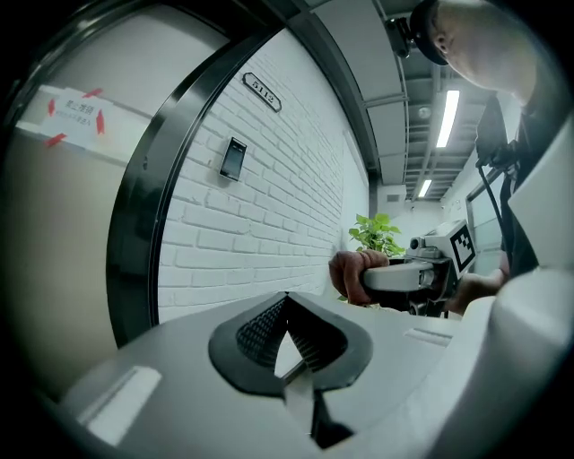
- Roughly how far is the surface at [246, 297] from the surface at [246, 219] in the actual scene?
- 326 millimeters
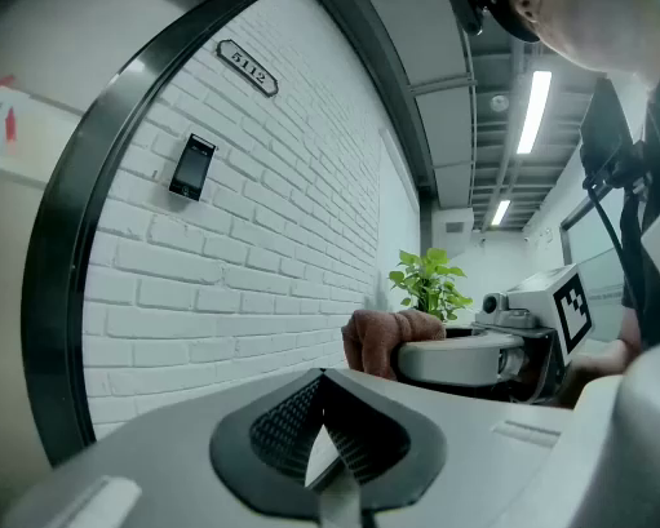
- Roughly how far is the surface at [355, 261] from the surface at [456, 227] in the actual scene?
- 3789 millimeters
